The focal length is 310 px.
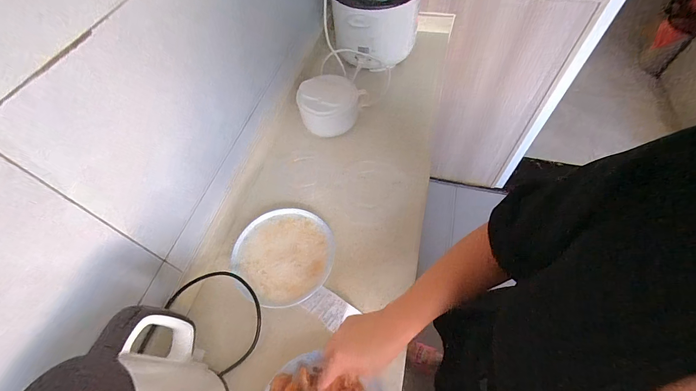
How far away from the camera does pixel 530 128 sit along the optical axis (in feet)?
4.36

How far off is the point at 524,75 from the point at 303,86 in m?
0.91

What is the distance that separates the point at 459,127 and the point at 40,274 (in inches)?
58.63

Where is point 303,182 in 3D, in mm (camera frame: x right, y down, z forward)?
(-104, -30, 719)

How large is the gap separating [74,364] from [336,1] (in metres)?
0.83

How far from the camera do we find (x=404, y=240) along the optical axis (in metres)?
0.63

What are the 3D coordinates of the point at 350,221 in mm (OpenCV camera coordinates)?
(4, 55, 654)

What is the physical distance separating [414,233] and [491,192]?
1173 mm

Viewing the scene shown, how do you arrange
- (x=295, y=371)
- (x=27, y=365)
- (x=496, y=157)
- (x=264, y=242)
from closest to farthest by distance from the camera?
(x=27, y=365)
(x=295, y=371)
(x=264, y=242)
(x=496, y=157)

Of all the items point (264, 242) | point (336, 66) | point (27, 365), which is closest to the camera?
point (27, 365)

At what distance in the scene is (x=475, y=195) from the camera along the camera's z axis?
1.65m

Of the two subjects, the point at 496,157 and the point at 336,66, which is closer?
the point at 336,66

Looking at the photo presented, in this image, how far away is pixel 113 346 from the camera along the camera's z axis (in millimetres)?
328

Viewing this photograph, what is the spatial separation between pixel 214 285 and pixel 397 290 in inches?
13.63

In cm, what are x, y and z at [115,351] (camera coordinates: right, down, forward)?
(-24.4, 16.4, 32.5)

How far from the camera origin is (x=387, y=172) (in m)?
0.71

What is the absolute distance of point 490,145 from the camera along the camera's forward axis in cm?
151.1

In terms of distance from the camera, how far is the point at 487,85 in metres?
1.29

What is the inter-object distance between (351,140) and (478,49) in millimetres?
706

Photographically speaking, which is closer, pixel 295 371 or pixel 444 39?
pixel 295 371

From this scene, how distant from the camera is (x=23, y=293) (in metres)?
0.33

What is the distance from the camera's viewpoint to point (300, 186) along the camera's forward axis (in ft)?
2.34

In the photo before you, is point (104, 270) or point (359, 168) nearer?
point (104, 270)
